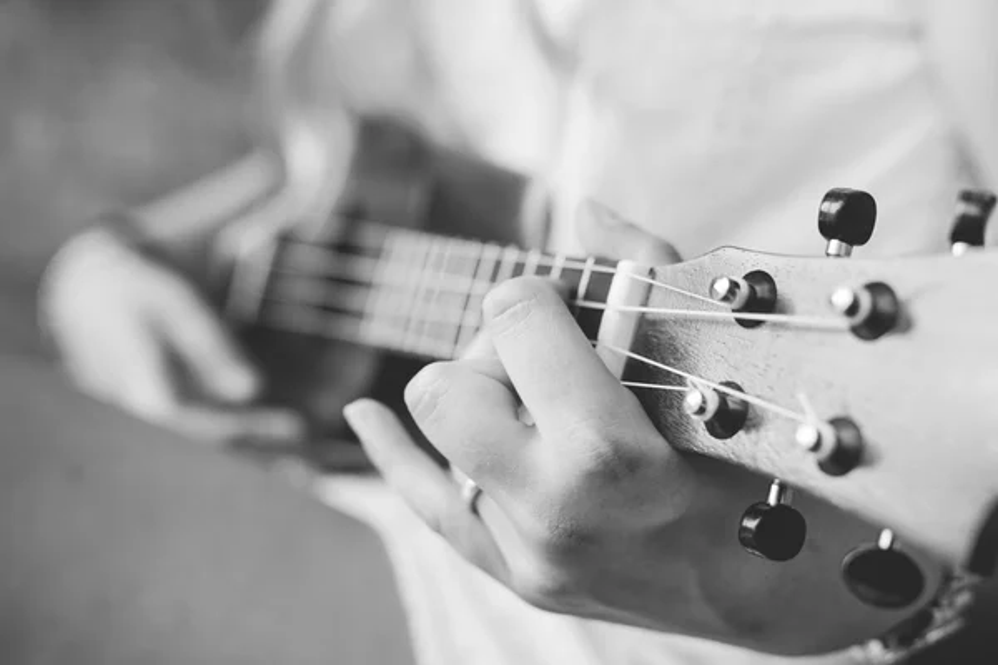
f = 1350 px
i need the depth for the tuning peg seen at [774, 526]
~34.7 centimeters
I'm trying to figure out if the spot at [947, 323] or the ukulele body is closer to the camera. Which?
the spot at [947, 323]
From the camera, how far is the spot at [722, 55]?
~46.8 centimeters
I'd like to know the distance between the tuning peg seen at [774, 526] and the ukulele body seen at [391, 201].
~28.8 centimeters
